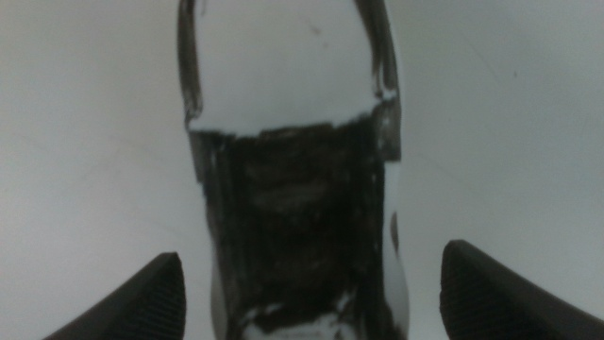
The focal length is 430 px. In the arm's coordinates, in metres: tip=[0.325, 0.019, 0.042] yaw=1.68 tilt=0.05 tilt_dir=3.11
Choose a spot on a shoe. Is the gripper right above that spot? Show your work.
Shoe: at (293, 208)
Spot straight below the gripper: (317, 248)
Gap right in the picture ≈ -0.005 m
Gap up in the picture ≈ 0.034 m
Picture right, in the arm's axes = (cos(yaw), sin(yaw)) = (cos(1.68), sin(1.68)) = (-0.109, 0.994)
Picture up, in the arm's axes = (-sin(yaw), cos(yaw)) = (-0.994, -0.109)
Move = gap right × picture right + gap up × picture up = -0.005 × (-0.109, 0.994) + 0.034 × (-0.994, -0.109) = (-0.033, -0.009) m
New position = tip + move = (0.325, 0.019) + (-0.033, -0.009) = (0.292, 0.010) m
Length of the move = √((-0.033)² + (-0.009)²) = 0.034 m
Lined up (within 0.02 m)? 0.034 ≥ 0.02, so no
